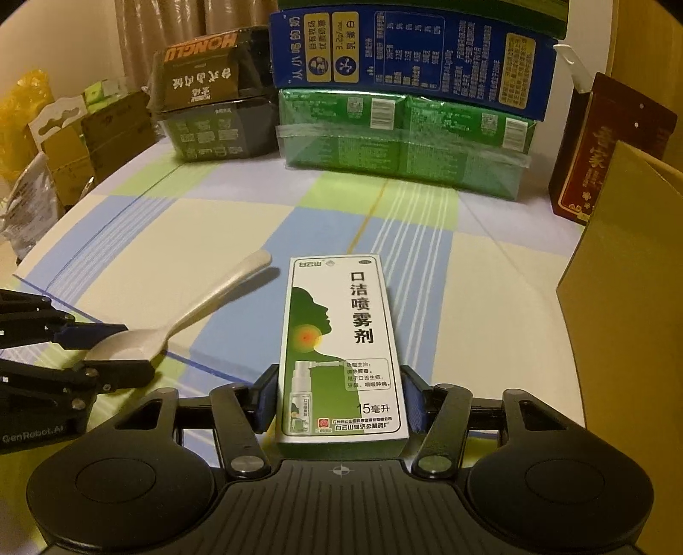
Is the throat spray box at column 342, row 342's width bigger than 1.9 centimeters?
yes
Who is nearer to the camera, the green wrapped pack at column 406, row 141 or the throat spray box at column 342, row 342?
the throat spray box
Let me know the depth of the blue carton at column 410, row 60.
around 23.1 centimeters
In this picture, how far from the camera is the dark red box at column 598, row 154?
around 21.0 centimeters
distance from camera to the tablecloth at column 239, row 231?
around 26.9 centimeters
